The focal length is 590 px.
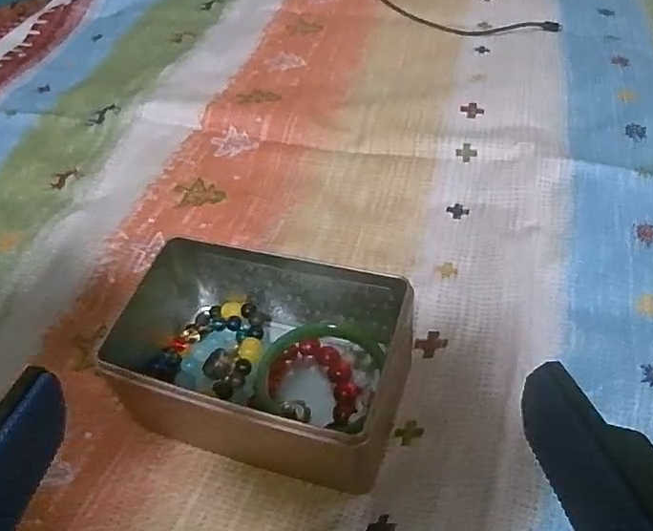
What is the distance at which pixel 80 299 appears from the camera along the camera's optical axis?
0.37 metres

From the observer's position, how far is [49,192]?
45.8 cm

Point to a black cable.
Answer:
[474,32]

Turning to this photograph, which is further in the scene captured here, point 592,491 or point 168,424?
point 168,424

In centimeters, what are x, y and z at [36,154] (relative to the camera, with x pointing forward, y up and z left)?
(49.7, 10.1, 27.2)

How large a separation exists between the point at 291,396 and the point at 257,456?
0.05 m

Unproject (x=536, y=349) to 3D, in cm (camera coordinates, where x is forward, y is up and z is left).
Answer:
(32.3, -5.0, -12.1)

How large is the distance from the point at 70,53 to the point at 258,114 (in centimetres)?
30.3

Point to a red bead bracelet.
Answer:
[339, 366]

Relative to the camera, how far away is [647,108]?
1.481ft

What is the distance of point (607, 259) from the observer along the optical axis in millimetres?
358

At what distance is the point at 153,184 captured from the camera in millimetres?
445

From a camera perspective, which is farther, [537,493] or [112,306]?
[112,306]

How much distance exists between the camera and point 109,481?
0.950 ft

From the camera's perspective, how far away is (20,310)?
0.37 meters

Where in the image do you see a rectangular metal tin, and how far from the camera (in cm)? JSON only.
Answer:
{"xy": [200, 414], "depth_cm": 26.4}

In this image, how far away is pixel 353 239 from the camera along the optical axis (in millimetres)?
397

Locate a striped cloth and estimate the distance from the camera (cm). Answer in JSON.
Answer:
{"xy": [640, 213], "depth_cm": 37.7}

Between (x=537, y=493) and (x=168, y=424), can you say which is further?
(x=168, y=424)

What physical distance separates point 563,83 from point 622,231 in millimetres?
184

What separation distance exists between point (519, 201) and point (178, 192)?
25.4 centimetres
